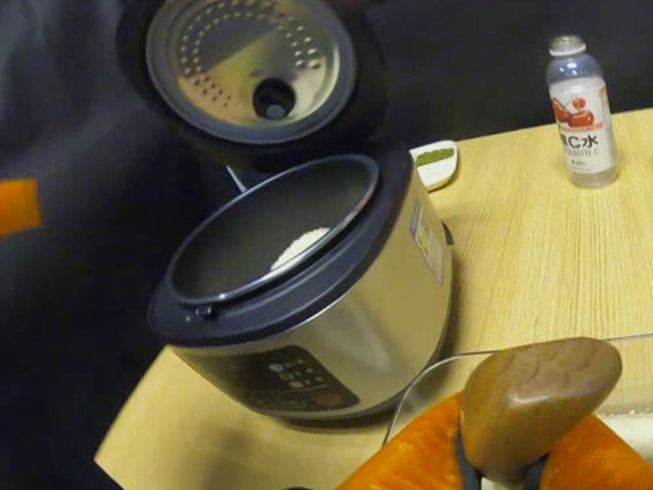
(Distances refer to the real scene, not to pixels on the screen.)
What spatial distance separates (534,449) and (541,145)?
23.37 inches

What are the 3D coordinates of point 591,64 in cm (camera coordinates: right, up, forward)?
(25.6, 21.3, 33.3)

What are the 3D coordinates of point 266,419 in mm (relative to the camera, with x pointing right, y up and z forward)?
(-71, -182, 373)

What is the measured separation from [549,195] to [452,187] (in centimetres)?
16.0

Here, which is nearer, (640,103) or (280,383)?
(280,383)

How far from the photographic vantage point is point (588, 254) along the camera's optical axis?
1.086ft

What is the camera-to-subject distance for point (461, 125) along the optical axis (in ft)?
2.316

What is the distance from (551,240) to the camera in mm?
376

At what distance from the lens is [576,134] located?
1.225ft

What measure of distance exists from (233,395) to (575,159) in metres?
0.429

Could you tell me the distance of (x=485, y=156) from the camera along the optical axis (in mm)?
616

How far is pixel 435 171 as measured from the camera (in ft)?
2.019

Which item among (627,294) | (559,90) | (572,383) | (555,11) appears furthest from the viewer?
(555,11)

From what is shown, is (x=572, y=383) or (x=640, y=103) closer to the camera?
(x=572, y=383)

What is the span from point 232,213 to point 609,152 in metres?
0.407

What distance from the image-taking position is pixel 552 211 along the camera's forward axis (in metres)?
0.413

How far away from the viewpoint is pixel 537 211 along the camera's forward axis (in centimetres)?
42.8

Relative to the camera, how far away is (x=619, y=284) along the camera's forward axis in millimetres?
284

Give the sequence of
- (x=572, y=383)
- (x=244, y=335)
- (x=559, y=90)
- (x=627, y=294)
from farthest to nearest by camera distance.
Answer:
(x=559, y=90)
(x=627, y=294)
(x=244, y=335)
(x=572, y=383)

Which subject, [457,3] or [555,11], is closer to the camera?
[555,11]

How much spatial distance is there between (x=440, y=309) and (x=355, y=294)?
8.8 centimetres

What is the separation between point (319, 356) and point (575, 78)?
374 millimetres

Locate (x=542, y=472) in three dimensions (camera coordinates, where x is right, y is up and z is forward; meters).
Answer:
(0.046, -0.067, 0.083)
